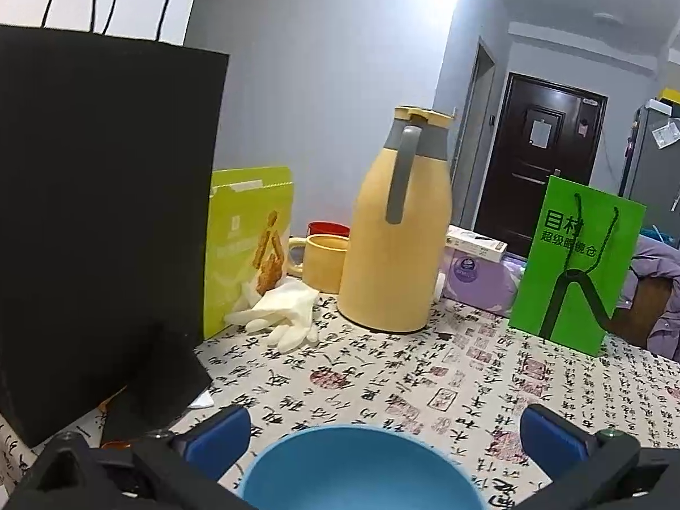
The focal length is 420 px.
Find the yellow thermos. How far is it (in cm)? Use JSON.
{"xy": [397, 233], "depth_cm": 54.6}
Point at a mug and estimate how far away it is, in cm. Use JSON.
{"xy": [324, 261], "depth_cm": 67.8}
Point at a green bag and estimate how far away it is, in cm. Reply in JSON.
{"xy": [576, 273], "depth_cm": 65.0}
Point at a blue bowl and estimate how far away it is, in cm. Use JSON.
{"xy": [363, 476], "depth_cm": 28.8}
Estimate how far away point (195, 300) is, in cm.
43.6
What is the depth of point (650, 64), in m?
3.36
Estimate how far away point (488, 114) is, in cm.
417.1
